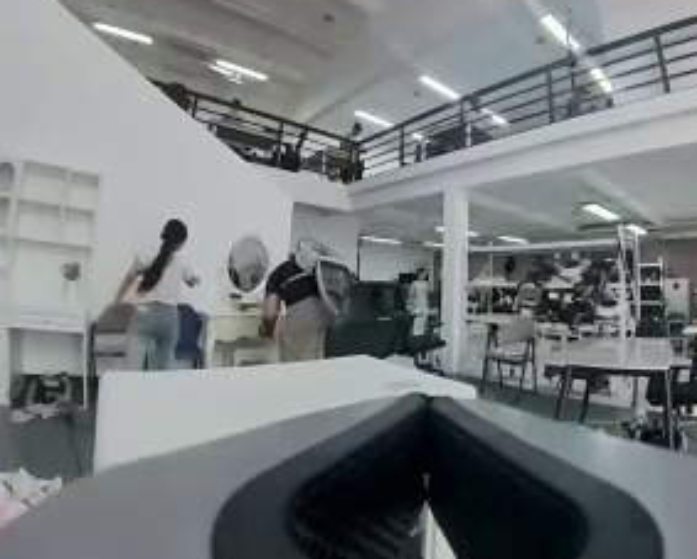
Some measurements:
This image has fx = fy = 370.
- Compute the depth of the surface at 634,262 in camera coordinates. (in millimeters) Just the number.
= 2877
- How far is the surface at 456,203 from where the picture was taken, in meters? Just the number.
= 4.171
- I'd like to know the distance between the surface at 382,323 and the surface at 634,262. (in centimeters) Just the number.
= 282.3
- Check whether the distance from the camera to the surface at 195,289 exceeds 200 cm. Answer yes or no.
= Yes.
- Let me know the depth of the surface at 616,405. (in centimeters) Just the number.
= 268.8
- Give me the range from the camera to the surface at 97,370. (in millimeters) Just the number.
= 3032
